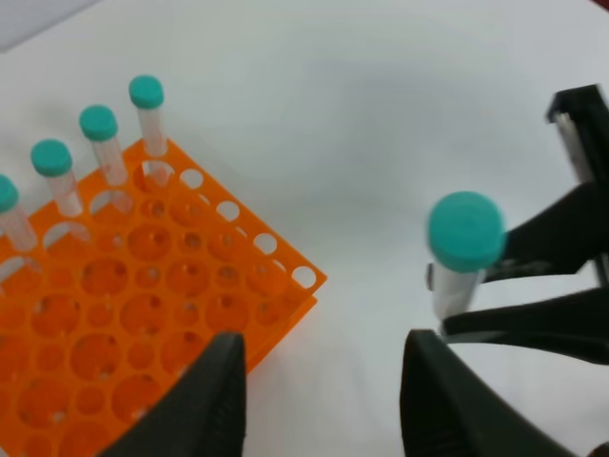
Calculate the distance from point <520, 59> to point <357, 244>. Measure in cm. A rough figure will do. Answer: About 28 cm.
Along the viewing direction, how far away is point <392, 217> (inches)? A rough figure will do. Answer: About 19 in.
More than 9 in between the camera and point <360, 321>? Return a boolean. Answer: True
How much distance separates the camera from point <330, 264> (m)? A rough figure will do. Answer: About 0.44 m.
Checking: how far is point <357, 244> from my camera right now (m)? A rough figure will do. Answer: About 0.45 m.
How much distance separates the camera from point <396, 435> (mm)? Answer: About 389 mm.
